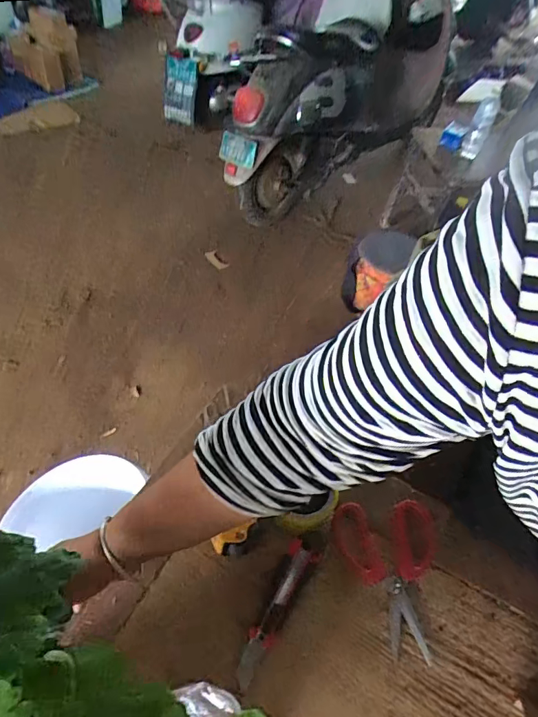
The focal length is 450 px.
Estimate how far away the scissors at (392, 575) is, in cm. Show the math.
Edges: (395, 504), (395, 658)
Real span across the view ≈ 19.3 cm
Span in the image = 658 - 504 = 154 px
Depth = focal length × real span / span in the image = 450 × 19.3 / 154 = 56.4 cm
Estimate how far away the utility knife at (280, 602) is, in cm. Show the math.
Edges: (318, 531), (236, 679)
Real span across the view ≈ 20.2 cm
Span in the image = √((318 - 236)² + (679 - 531)²) = 169 px
Depth = focal length × real span / span in the image = 450 × 20.2 / 169 = 53.8 cm
